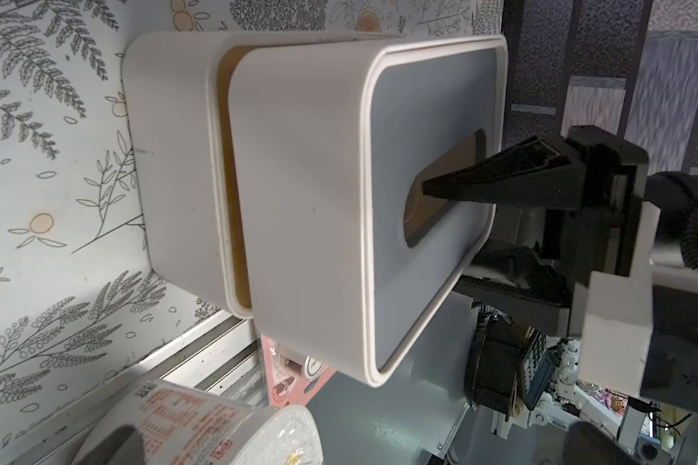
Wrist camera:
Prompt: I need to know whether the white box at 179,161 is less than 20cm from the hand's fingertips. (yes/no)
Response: yes

